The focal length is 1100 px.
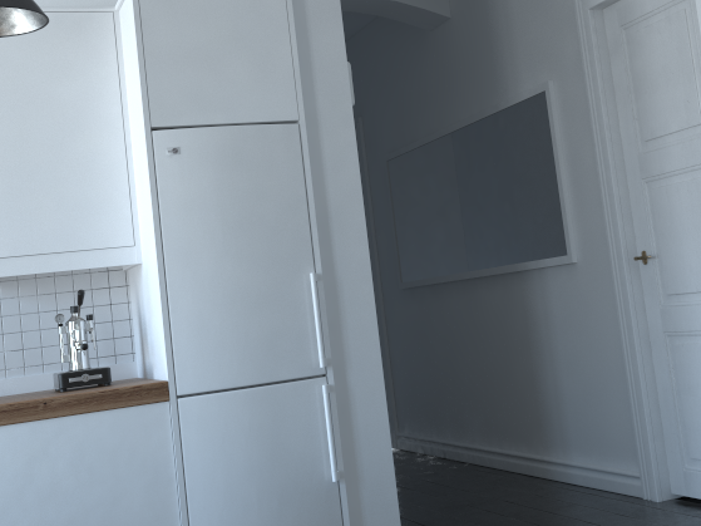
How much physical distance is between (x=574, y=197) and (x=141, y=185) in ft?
7.63

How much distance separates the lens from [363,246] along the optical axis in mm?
4476

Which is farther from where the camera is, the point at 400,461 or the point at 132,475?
the point at 400,461

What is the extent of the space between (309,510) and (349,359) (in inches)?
23.3

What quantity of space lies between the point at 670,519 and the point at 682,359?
700 mm

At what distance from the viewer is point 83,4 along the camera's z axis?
15.8ft

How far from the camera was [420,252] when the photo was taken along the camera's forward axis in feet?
24.5

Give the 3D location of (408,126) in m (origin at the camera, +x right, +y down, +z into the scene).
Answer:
(0.39, -0.94, 7.49)

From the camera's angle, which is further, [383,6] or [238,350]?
[383,6]

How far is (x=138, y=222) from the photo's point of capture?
14.6 ft

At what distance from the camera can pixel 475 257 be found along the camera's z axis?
6.67 metres

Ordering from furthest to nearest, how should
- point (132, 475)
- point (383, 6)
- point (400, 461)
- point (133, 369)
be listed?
point (400, 461)
point (383, 6)
point (133, 369)
point (132, 475)

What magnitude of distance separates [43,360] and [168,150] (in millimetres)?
1111

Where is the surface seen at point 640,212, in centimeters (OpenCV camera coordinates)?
(137, -24, 514)

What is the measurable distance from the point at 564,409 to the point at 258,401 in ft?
7.47

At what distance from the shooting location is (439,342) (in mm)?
7356

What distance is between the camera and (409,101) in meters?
7.44

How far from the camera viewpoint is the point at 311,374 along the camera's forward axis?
4.28 m

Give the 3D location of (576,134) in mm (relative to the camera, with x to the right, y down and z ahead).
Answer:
(1143, -647, 5501)

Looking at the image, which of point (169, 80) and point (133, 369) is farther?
point (133, 369)

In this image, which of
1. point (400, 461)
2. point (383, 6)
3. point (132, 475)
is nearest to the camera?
point (132, 475)

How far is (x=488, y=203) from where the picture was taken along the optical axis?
21.1ft

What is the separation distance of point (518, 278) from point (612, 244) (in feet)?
3.44
